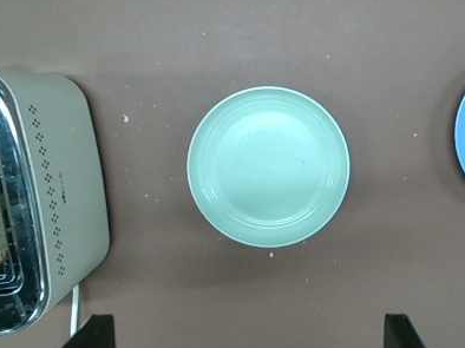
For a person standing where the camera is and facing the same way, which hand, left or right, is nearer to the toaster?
Left.
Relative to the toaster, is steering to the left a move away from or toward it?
Toward.
